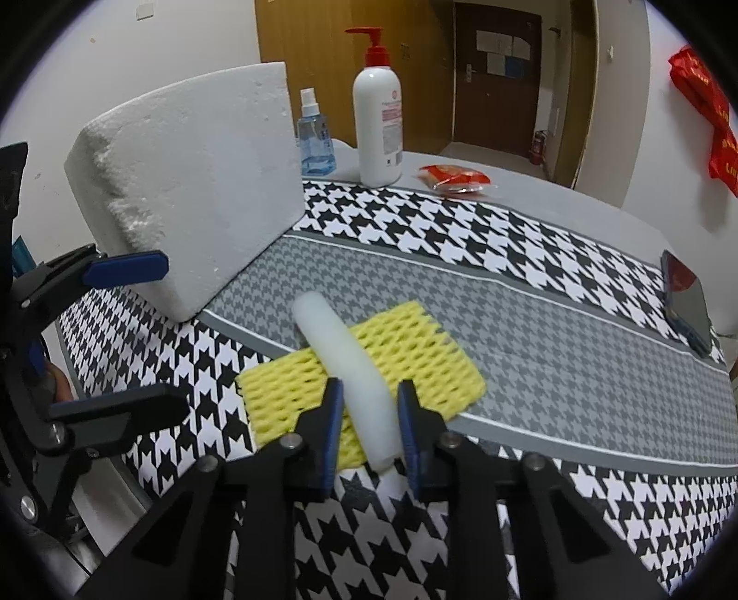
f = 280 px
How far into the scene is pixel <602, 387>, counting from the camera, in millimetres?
About 127 mm
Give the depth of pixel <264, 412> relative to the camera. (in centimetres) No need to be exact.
About 13 cm
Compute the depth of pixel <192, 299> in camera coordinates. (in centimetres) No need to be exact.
About 18 cm
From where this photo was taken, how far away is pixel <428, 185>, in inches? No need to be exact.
About 12 in
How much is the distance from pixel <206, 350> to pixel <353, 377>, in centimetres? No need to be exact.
About 11 cm
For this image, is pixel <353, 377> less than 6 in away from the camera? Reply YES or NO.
YES
